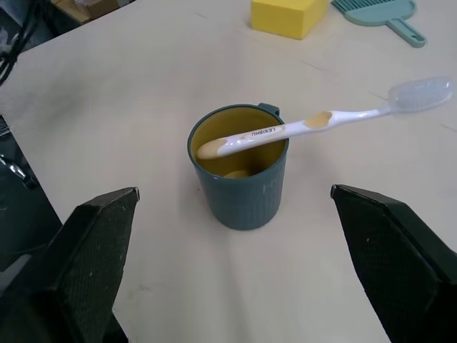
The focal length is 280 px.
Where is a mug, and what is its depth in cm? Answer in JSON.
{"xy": [241, 183], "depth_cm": 20.5}
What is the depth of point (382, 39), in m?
0.428
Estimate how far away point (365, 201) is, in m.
0.082
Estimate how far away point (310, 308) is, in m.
0.218
